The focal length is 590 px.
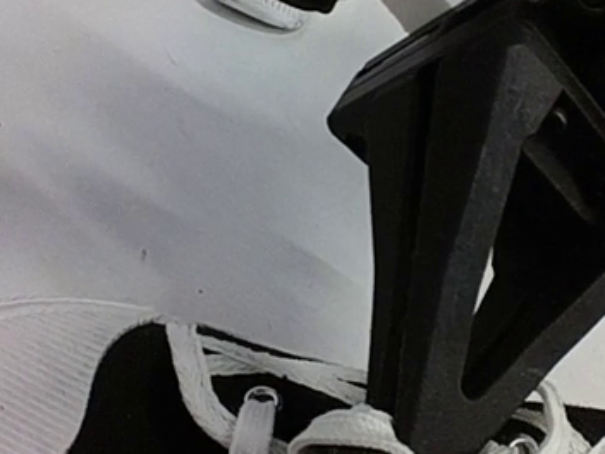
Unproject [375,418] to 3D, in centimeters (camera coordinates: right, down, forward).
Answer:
(1.2, 3.2, 9.5)

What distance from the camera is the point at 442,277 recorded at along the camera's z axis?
9.7cm

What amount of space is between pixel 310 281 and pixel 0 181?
0.124 meters

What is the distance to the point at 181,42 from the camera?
0.330m

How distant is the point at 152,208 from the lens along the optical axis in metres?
0.223

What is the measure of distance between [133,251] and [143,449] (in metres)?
0.104

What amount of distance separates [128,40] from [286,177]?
129 millimetres

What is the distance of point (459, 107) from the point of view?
0.340ft

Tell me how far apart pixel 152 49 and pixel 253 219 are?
138 mm

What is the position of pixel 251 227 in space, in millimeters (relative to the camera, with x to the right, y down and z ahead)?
(-20, 0, 236)

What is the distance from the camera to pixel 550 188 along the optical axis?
11.3 centimetres

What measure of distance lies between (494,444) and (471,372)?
15mm

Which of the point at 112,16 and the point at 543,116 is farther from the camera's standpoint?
the point at 112,16

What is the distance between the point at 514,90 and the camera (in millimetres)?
98

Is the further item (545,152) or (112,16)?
(112,16)

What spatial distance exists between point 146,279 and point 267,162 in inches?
3.82

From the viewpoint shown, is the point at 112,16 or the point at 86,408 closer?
the point at 86,408

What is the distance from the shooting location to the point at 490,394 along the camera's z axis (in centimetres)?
10.0

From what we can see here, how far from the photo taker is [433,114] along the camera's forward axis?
10.9 cm

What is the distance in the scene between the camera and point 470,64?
0.104m

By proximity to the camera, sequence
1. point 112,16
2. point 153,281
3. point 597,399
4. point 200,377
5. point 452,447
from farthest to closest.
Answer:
point 112,16
point 597,399
point 153,281
point 200,377
point 452,447

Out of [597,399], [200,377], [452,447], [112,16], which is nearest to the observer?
[452,447]

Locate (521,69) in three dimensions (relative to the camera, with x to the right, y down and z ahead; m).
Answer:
(0.040, -0.028, 0.098)
